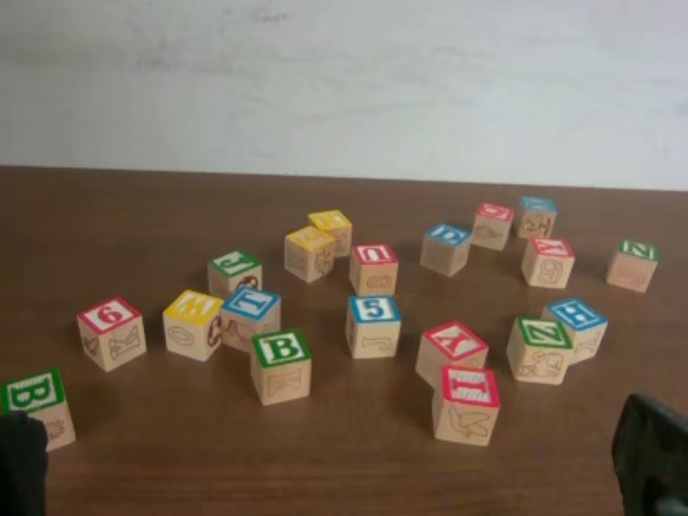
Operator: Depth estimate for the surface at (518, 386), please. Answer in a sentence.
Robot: That's 14.2 inches.
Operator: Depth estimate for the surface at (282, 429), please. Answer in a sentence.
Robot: That's 12.4 inches.
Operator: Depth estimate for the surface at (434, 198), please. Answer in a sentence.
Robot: That's 23.7 inches.
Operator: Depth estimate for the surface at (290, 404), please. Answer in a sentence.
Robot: That's 13.0 inches.
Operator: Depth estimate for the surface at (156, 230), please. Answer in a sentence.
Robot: That's 19.7 inches.
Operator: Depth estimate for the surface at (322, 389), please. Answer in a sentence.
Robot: That's 13.6 inches.
